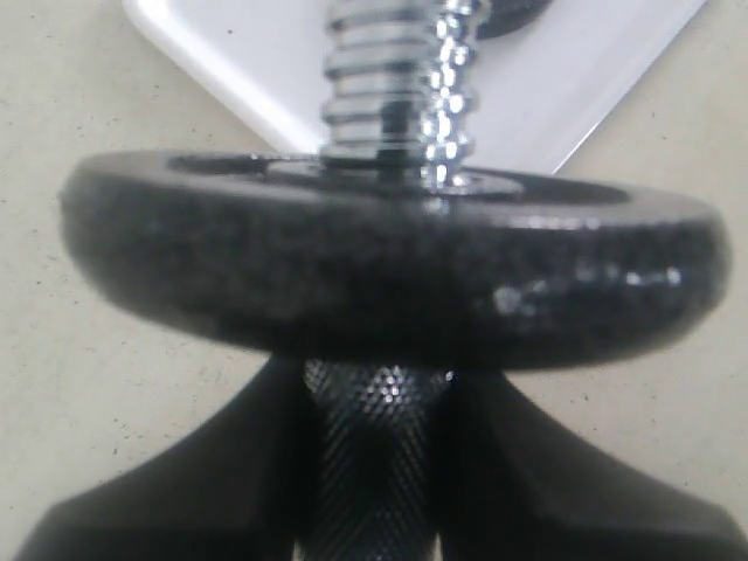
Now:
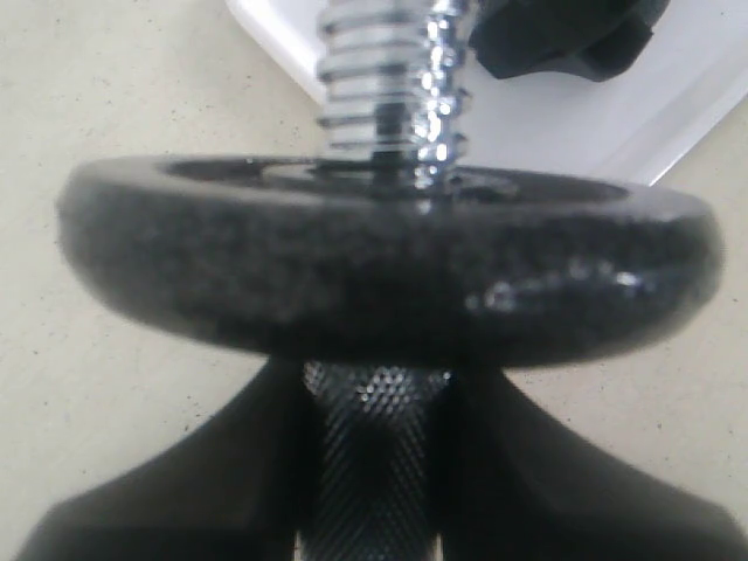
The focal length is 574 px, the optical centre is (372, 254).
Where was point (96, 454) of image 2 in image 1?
[22, 490]
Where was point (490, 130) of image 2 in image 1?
hidden
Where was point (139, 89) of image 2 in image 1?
[42, 107]
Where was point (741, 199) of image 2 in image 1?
[649, 170]
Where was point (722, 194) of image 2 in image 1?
[631, 167]
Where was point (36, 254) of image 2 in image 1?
out of view
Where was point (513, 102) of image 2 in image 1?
hidden
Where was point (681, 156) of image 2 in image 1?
[590, 133]
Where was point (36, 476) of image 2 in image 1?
out of view
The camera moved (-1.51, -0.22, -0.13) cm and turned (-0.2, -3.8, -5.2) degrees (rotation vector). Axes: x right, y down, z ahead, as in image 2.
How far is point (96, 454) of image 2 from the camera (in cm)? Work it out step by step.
In image 1: (22, 490)
Lens distortion: small
With the camera's turn undone = (22, 490) rotated by (0.2, 3.8, 5.2) degrees = (54, 449)
Parallax in x = 54 − 96 = -42 px
Pixels from centre = 54 − 372 = -318 px
Depth = (focal length × move right − pixels from centre × move ahead) / parallax = (574 × (-1.51) − (-318) × (-0.13)) / (-42) = (-866.74 − 41.34) / (-42) = -908.08 / (-42) = 21.6 cm
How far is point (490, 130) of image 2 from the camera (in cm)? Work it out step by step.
In image 1: hidden, so can't triangulate
Depth ≈ 25.5 cm
